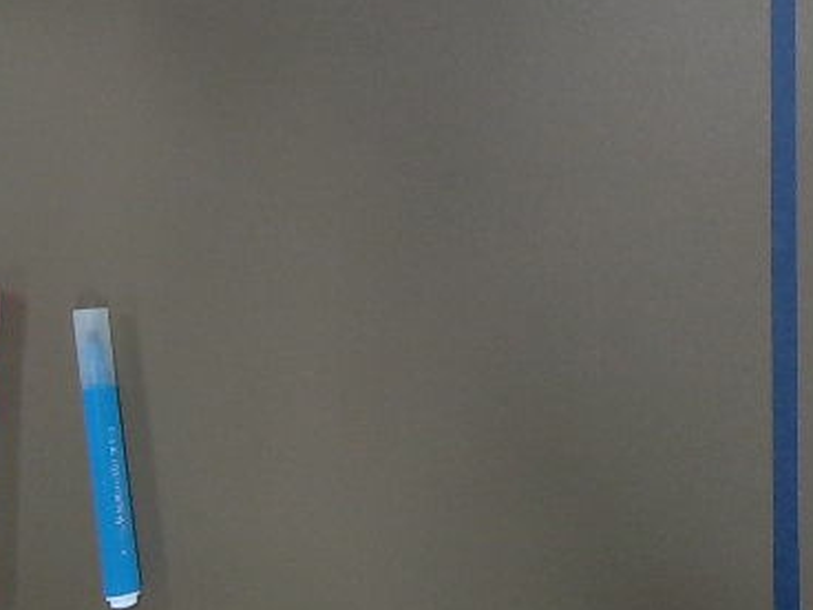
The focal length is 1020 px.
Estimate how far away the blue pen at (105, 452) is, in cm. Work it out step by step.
Actual size ≈ 13.2 cm
Edge pixels: (89, 311), (124, 607)
Apparent size = √((124 − 89)² + (607 − 311)²) = 298 px
Distance from the camera = focal length × actual size / apparent size = 1020 × 13.2 / 298 = 45.2 cm
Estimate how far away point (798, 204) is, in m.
0.42
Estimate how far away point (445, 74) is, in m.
0.44
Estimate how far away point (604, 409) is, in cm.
42.9
